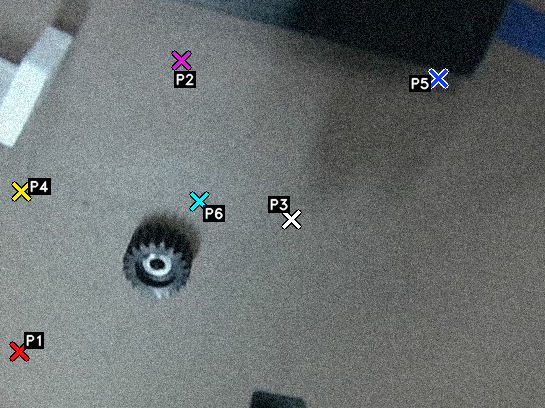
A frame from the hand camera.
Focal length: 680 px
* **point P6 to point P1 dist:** 9 centimetres
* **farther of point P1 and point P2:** point P1
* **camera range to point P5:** 18 centimetres
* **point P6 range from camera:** 20 centimetres
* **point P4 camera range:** 20 centimetres
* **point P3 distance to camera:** 20 centimetres
